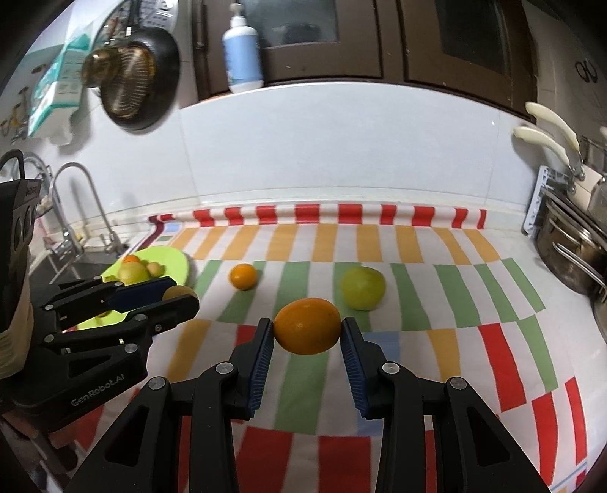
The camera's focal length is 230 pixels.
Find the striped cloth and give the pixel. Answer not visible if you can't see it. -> 417,303
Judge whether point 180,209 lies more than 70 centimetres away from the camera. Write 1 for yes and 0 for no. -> 0
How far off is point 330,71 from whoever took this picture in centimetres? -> 32.1
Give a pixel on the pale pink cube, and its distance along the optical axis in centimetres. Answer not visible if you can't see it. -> not visible
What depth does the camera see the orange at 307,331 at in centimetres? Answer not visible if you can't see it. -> 10.8
